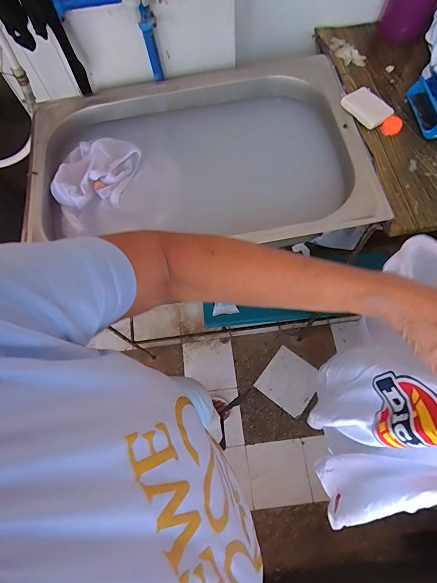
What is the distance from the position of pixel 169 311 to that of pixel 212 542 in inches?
45.82

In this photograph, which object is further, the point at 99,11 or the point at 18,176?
the point at 18,176

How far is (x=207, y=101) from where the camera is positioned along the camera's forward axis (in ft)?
2.173

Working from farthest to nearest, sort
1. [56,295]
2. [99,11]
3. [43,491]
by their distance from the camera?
1. [99,11]
2. [56,295]
3. [43,491]

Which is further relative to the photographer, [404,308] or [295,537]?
[295,537]

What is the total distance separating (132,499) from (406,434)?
0.339 meters

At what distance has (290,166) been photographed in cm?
73.2

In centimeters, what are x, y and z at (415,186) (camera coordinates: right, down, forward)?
(32.5, -17.4, 53.5)

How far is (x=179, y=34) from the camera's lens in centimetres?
62.0

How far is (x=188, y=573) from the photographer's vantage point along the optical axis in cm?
16.5

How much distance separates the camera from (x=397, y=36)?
25.57 inches

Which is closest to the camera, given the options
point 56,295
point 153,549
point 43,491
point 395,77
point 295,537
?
point 43,491

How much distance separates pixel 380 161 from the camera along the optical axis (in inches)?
21.95

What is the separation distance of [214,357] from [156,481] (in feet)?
3.648

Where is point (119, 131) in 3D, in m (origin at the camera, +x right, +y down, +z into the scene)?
(-0.210, -0.339, 0.685)

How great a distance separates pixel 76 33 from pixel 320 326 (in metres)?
1.148

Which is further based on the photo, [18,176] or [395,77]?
[18,176]

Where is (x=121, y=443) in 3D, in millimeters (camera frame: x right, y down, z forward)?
(-53, 83, 178)

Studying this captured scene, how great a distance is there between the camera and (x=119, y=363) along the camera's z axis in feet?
0.739

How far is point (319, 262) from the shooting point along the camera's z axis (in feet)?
0.917

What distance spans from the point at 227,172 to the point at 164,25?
293 mm

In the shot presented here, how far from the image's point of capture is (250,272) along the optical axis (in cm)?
28.6

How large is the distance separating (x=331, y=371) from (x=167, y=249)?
51.8cm
